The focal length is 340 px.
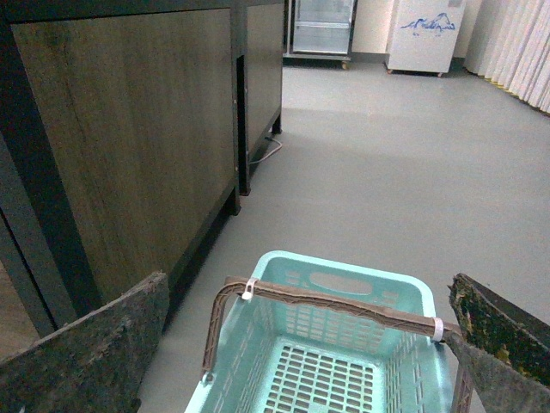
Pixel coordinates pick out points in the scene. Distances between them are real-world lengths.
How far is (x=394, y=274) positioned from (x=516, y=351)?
522 millimetres

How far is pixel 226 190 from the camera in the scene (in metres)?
0.914

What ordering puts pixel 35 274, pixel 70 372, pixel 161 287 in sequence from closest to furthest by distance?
pixel 70 372 < pixel 161 287 < pixel 35 274

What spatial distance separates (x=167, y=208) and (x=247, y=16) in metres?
0.606

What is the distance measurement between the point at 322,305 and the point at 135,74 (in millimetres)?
379

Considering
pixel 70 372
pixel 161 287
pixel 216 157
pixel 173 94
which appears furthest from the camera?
pixel 216 157

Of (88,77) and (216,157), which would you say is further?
(216,157)

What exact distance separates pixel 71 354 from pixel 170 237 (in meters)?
0.563

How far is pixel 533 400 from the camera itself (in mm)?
69

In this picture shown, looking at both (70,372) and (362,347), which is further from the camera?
(362,347)

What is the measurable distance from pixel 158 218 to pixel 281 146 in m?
0.945

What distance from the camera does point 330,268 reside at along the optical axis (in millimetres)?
588

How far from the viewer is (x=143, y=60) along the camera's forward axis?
18.60 inches

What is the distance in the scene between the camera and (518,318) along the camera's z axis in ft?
0.249

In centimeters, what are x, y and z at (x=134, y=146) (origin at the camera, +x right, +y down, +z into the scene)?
(-19.3, -8.8, 47.1)

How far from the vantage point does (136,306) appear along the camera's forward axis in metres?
0.082

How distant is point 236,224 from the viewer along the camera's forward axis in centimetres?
96.6

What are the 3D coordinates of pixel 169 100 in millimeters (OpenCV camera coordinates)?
(-173, -183, 565)

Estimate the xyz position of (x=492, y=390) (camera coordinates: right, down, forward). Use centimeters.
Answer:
(5.2, 4.3, 8.1)

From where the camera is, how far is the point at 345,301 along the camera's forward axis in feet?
1.184

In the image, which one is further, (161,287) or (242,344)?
(242,344)

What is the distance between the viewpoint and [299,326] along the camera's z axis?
2.100 feet

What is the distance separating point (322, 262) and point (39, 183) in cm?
42.4
